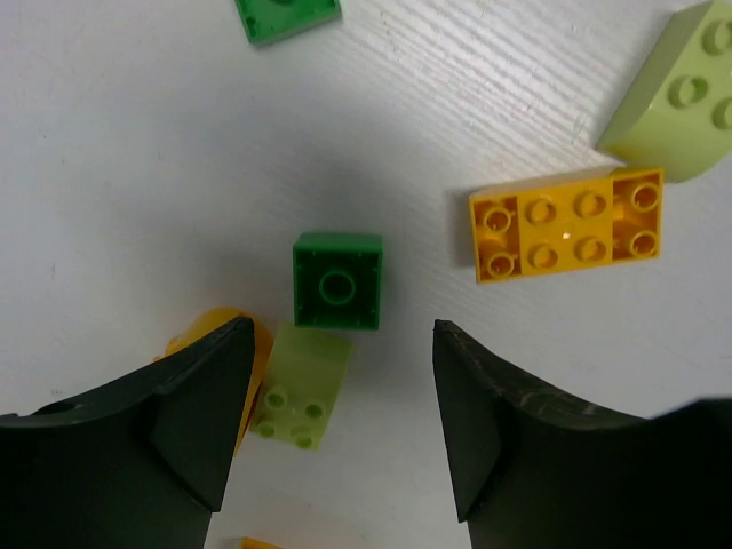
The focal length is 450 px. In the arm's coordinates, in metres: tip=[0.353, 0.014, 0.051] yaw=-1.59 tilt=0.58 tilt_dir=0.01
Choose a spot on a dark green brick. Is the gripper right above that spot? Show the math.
Dark green brick: at (336, 265)
Going straight down, the gripper lands at: (344, 308)
Error right in the image ~ -0.002 m
Error up in the image ~ 0.017 m
Image right, in the arm's axes = (cos(yaw), sin(yaw)) = (cos(-1.59), sin(-1.59)) = (-0.019, -1.000)
Image up, in the arm's axes = (-sin(yaw), cos(yaw)) = (1.000, -0.019)
Move = error right * image right + error up * image up = -0.002 * (-0.019, -1.000) + 0.017 * (1.000, -0.019) = (0.017, 0.002) m
New position = tip + move = (0.353, 0.014) + (0.017, 0.002) = (0.370, 0.016) m
Length of the move = sqrt(0.017**2 + 0.002**2) = 0.017 m
Lined up (within 0.02 m)? 0.017 < 0.02, so yes
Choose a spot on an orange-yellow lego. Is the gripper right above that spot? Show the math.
Orange-yellow lego: at (593, 217)
Going straight down, the gripper lands at: (344, 308)
Error right in the image ~ 0.084 m
Error up in the image ~ 0.036 m
Image right, in the arm's axes = (cos(yaw), sin(yaw)) = (cos(-1.59), sin(-1.59)) = (-0.019, -1.000)
Image up, in the arm's axes = (-sin(yaw), cos(yaw)) = (1.000, -0.019)
Move = error right * image right + error up * image up = 0.084 * (-0.019, -1.000) + 0.036 * (1.000, -0.019) = (0.034, -0.085) m
New position = tip + move = (0.353, 0.014) + (0.034, -0.085) = (0.387, -0.071) m
Length of the move = sqrt(0.034**2 + (-0.085)**2) = 0.092 m
Lined up (within 0.02 m)? 0.092 >= 0.02, so no
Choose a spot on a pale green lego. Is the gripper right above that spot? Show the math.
Pale green lego: at (671, 122)
Going straight down, the gripper lands at: (344, 308)
Error right in the image ~ 0.105 m
Error up in the image ~ 0.066 m
Image right, in the arm's axes = (cos(yaw), sin(yaw)) = (cos(-1.59), sin(-1.59)) = (-0.019, -1.000)
Image up, in the arm's axes = (-sin(yaw), cos(yaw)) = (1.000, -0.019)
Move = error right * image right + error up * image up = 0.105 * (-0.019, -1.000) + 0.066 * (1.000, -0.019) = (0.064, -0.106) m
New position = tip + move = (0.353, 0.014) + (0.064, -0.106) = (0.417, -0.092) m
Length of the move = sqrt(0.064**2 + (-0.106)**2) = 0.124 m
Lined up (within 0.02 m)? 0.124 >= 0.02, so no
